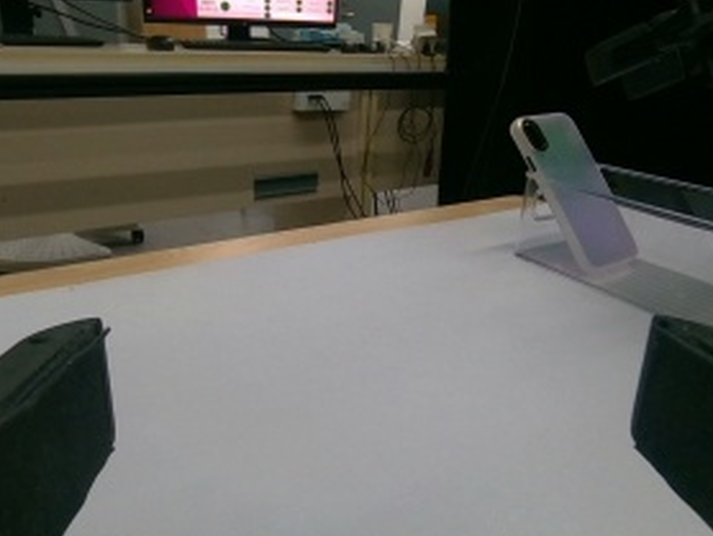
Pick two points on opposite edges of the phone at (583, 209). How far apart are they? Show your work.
Real size ≈ 14.5 cm
Endpoints: (537, 117), (613, 268)
Size in pixels = sqrt((613 - 537)^2 + (268 - 117)^2) = 169 px
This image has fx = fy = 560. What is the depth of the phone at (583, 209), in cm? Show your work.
Depth = focal length * real size / size in pixels = 560 * 14.5 / 169 = 48.0 cm
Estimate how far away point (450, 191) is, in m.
1.612
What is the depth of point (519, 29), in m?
1.301
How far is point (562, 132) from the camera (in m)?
0.482
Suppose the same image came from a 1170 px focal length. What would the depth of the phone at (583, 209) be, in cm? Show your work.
Depth = focal length * real size / size in pixels = 1170 * 14.5 / 169 = 100.4 cm
